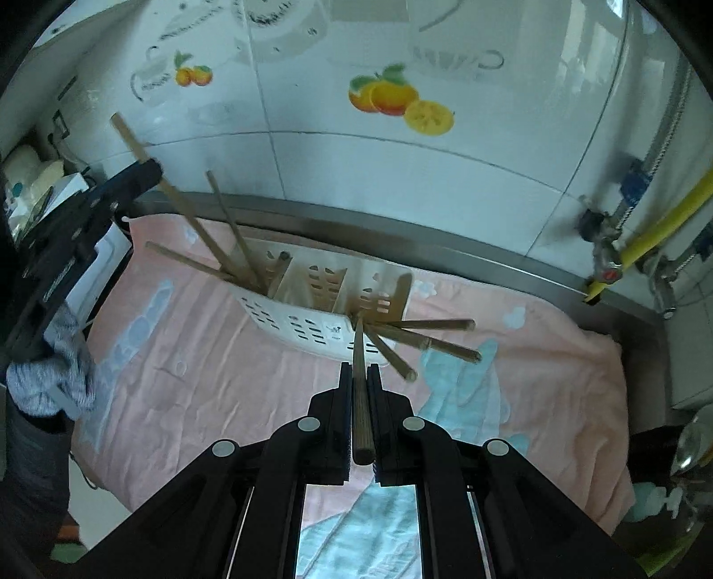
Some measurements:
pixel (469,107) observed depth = 18 cm
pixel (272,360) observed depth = 36 cm
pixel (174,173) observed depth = 35 cm
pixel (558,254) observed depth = 28 cm
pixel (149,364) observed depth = 35 cm
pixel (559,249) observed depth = 27 cm
